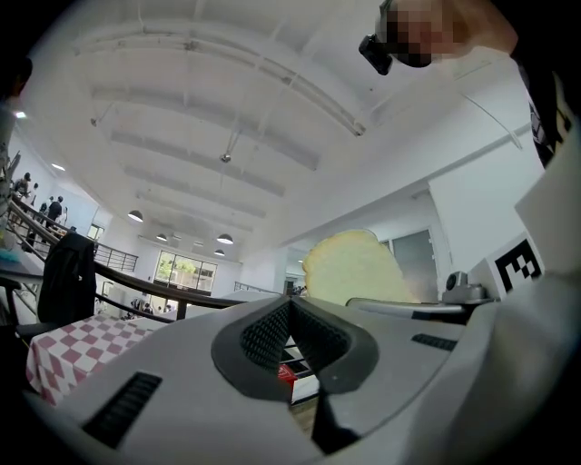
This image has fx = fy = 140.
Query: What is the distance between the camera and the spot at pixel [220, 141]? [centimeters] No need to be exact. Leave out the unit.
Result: 252
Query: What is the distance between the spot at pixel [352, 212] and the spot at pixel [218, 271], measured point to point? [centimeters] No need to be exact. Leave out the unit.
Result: 686
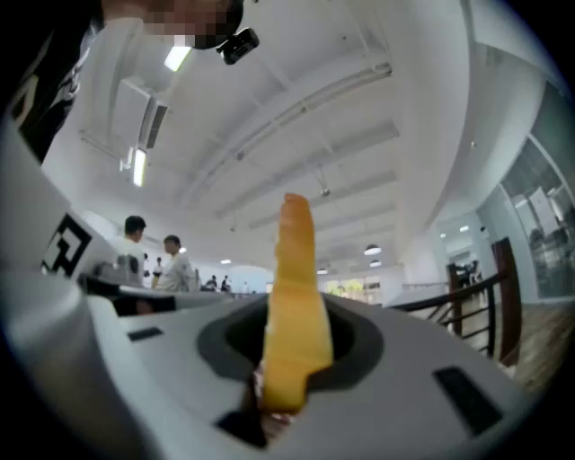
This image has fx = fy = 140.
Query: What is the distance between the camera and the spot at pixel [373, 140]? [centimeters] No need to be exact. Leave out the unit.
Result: 207
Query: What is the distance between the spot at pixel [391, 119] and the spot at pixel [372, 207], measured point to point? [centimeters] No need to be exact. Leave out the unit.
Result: 305
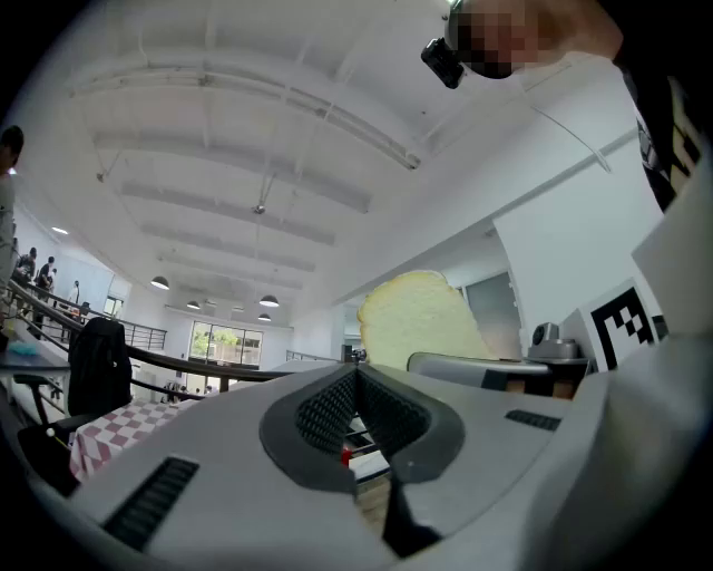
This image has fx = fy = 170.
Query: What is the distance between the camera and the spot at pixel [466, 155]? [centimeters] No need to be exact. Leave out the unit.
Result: 140
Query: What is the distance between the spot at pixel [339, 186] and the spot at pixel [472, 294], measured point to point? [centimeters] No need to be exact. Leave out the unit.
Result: 331
